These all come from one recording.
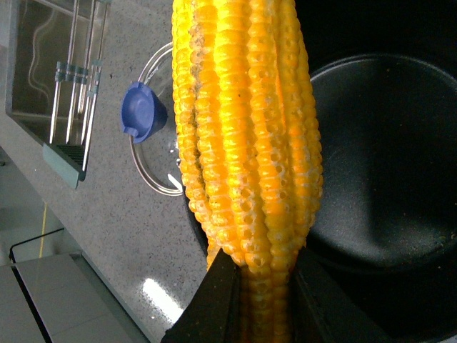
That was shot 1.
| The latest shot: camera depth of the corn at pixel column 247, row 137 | 7.8 centimetres |
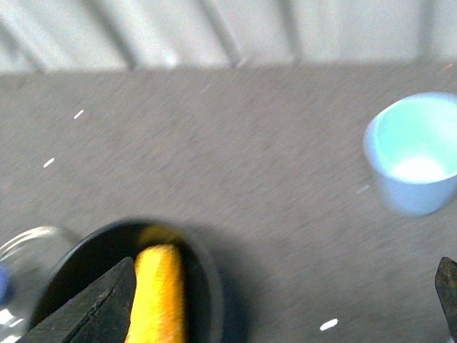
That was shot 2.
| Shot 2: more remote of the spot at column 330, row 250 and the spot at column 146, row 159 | The spot at column 146, row 159 |
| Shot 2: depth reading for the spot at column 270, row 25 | 43.1 centimetres |
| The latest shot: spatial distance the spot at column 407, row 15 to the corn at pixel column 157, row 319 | 37.7 centimetres |
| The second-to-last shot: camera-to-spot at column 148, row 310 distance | 35.4 centimetres |
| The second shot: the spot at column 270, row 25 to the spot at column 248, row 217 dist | 22.9 centimetres |
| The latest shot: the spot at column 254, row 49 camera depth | 47.1 centimetres |
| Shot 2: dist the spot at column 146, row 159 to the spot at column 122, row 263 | 38.5 centimetres |
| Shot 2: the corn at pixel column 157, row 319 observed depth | 29.8 centimetres |
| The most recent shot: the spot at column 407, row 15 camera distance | 36.6 centimetres |
